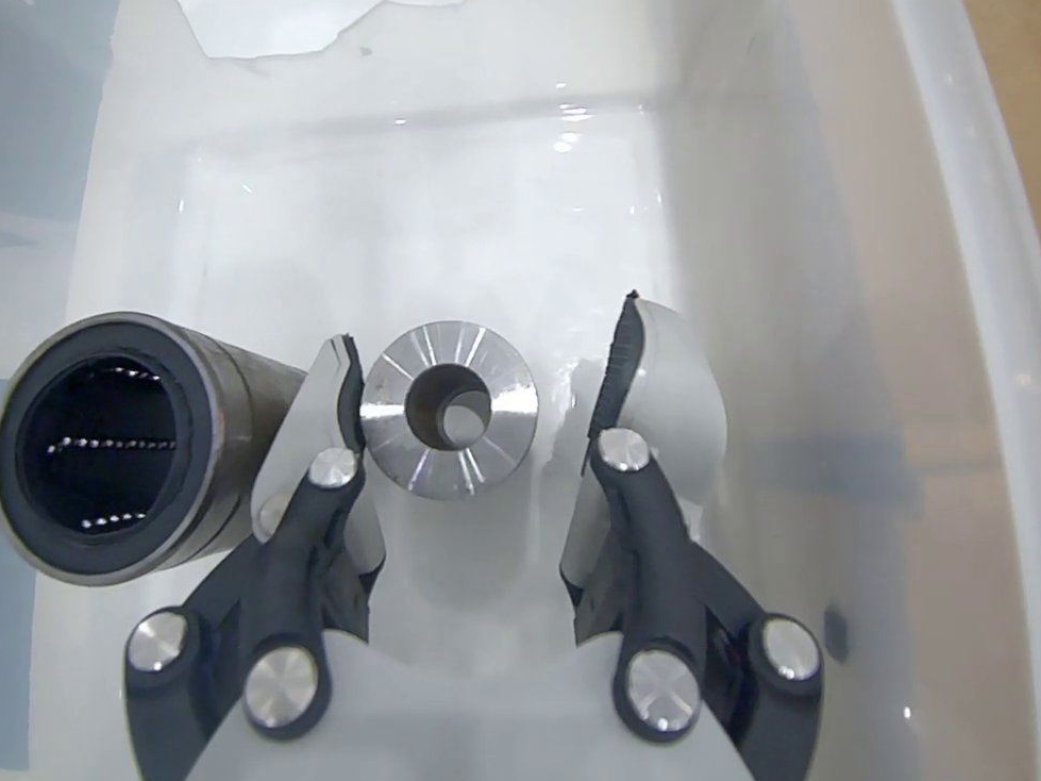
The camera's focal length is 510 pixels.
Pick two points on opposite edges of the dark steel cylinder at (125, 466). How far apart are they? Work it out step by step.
Real size ≈ 5.0 cm
Endpoints: (85, 584), (174, 324)
Size in the image = √((174 - 85)² + (584 - 324)²) = 275 px
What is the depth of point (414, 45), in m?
0.147
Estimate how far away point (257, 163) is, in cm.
18.4
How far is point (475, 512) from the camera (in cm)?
15.3
